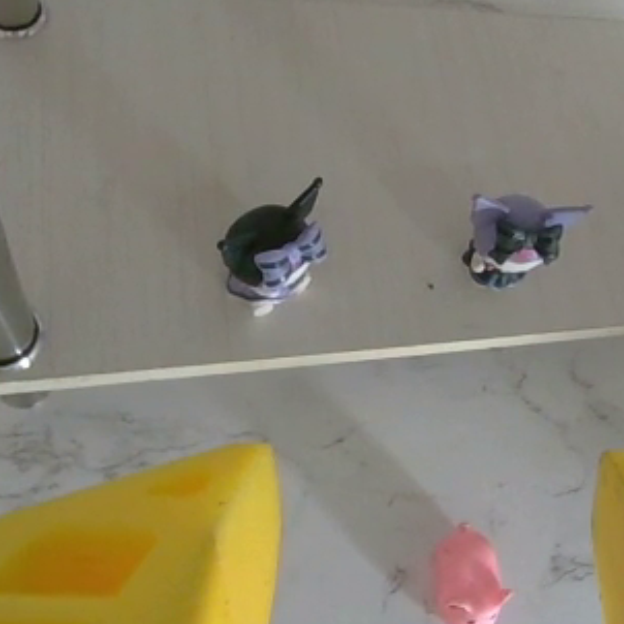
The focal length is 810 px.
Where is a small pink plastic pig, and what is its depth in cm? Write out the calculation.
Location: (470, 594)
Edge pixels: (432, 596), (499, 567)
Span in pixels = √((499 - 432)² + (596 - 567)²) = 73 px
True span ≈ 3.3 cm
Depth = focal length · true span / span in pixels = 810 · 3.3 / 73 = 36.6 cm
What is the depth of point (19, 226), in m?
0.334
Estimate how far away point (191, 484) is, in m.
0.080
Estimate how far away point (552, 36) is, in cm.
48.3
